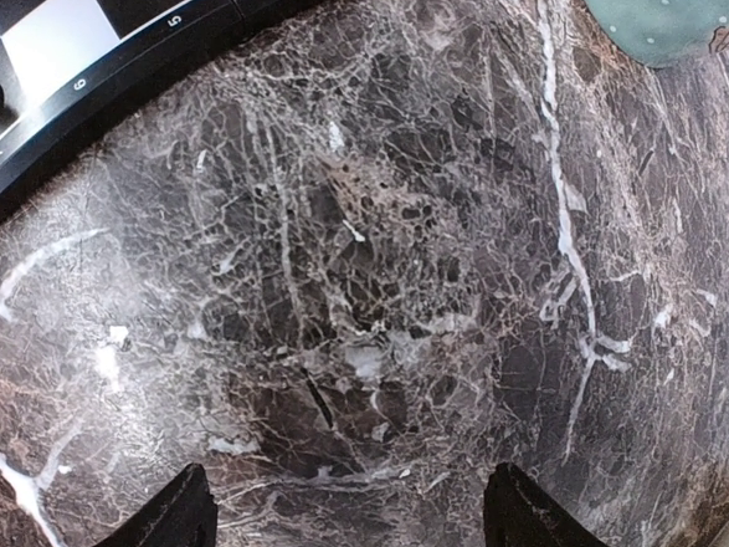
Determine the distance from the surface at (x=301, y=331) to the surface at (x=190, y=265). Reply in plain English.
As the crow flies, the surface at (x=301, y=331) to the surface at (x=190, y=265) is 3.8 centimeters.
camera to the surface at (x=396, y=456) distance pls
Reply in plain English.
The depth of the surface at (x=396, y=456) is 13.3 centimeters.
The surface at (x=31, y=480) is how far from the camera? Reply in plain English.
From where the picture was taken, the surface at (x=31, y=480) is about 10.4 centimeters away.
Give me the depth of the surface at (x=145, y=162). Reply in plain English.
Seen from the camera, the surface at (x=145, y=162) lies at a depth of 11.1 centimeters.
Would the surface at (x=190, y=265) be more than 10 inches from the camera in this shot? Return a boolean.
false
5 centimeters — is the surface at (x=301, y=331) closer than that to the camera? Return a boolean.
false
